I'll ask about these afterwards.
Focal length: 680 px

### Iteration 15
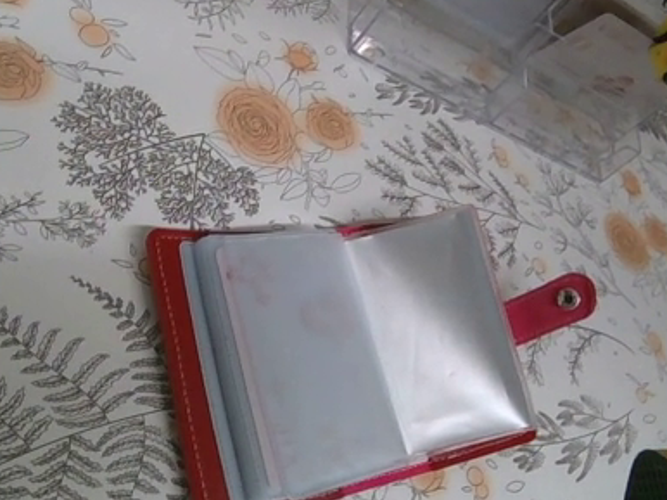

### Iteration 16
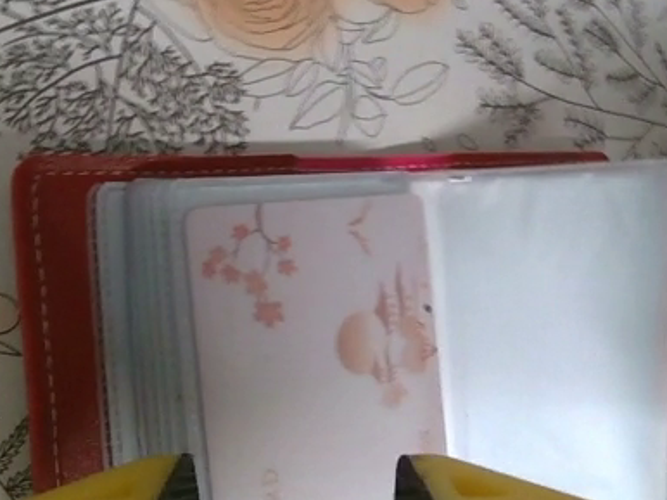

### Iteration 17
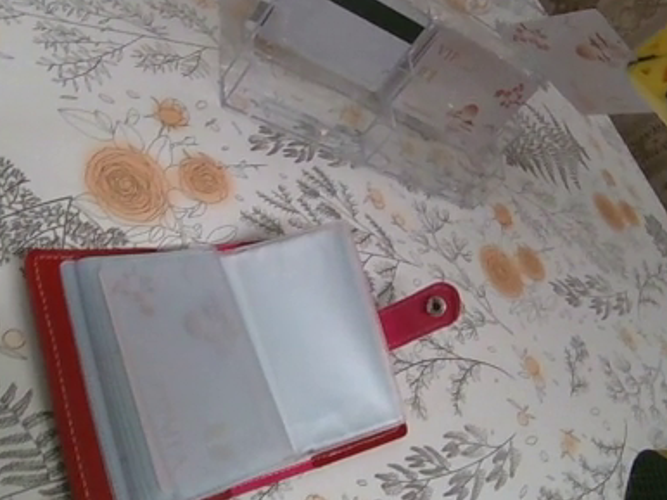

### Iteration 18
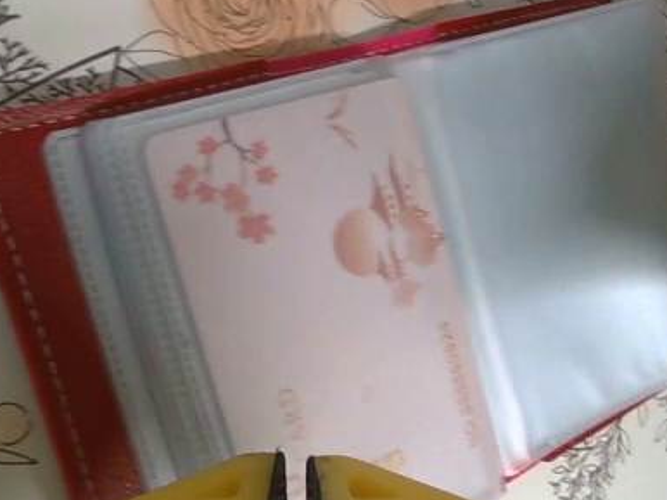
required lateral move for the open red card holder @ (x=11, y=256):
left
